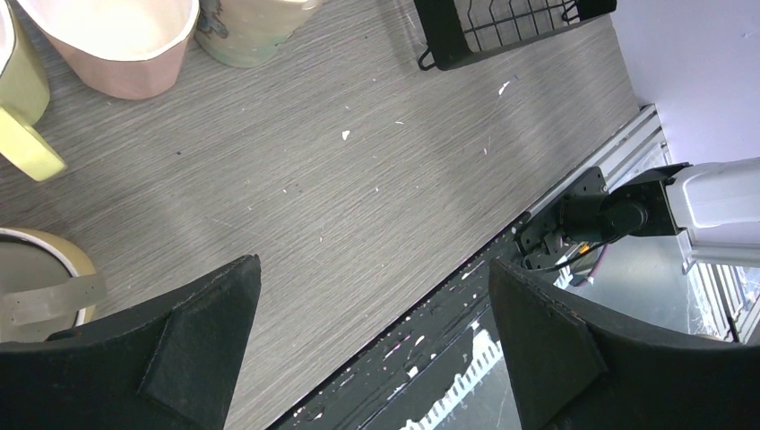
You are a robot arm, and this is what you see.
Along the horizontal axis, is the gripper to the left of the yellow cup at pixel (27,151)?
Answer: no
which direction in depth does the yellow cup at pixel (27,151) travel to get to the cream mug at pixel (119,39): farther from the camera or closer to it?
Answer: farther
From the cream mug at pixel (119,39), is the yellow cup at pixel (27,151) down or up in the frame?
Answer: down
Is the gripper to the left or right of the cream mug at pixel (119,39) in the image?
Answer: right
